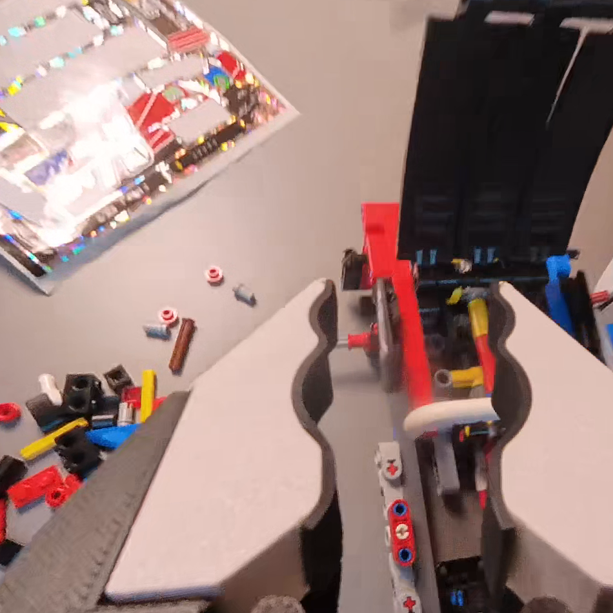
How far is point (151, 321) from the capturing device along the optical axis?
25.1 cm

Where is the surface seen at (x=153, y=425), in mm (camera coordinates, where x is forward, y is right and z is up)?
(93, -24, -20)

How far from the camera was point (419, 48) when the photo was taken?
1.136 feet

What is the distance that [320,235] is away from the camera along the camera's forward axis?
0.273 metres

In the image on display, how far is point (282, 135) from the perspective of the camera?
30.5cm

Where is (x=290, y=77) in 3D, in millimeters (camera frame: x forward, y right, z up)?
(328, -5, 136)

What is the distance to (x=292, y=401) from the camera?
9.2cm

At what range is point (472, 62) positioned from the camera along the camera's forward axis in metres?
0.150

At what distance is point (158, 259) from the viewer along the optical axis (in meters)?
0.266

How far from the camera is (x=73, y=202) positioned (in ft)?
0.880

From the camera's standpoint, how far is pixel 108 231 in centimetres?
26.8
